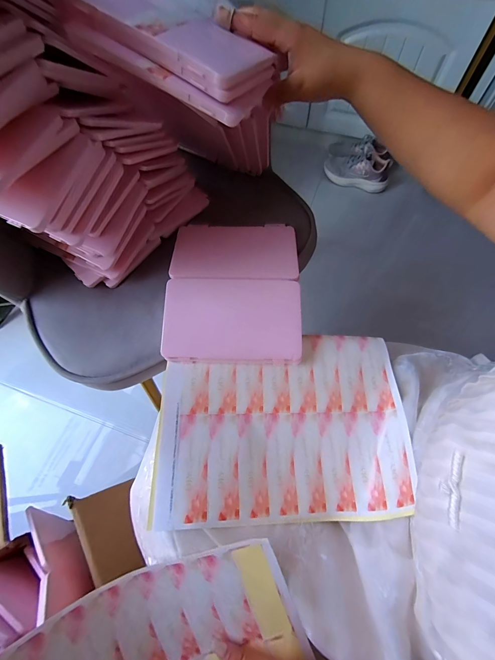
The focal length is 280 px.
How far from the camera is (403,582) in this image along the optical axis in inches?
10.44

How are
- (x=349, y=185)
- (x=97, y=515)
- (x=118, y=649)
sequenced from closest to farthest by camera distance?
(x=118, y=649) → (x=97, y=515) → (x=349, y=185)

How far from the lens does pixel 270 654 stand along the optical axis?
0.292m

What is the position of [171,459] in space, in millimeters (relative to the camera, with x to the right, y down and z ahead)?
(-84, 143, 315)

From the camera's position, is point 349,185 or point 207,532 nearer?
point 207,532

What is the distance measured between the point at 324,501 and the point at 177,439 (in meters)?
0.182

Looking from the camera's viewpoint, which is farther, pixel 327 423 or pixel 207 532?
pixel 327 423

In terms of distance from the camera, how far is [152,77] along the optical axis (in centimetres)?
25.8

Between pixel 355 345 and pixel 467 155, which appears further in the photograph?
pixel 355 345

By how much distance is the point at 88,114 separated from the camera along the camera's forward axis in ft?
0.936

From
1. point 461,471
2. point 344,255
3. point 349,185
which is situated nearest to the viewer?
point 461,471

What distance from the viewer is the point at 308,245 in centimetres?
44.6

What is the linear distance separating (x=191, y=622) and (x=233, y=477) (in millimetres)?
146

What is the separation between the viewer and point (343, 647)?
281mm

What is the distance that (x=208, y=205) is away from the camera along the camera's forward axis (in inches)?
18.98

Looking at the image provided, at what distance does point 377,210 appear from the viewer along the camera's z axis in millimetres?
1191

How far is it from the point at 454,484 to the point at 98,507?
432mm

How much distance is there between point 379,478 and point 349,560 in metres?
0.092

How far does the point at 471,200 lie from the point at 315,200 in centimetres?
105.4

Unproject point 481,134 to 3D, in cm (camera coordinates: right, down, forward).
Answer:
(23.3, -19.5, 28.4)

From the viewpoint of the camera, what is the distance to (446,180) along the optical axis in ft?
1.045

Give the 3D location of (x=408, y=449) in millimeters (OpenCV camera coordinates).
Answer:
(181, 135, 320)

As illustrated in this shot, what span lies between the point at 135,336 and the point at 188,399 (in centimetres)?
11.5
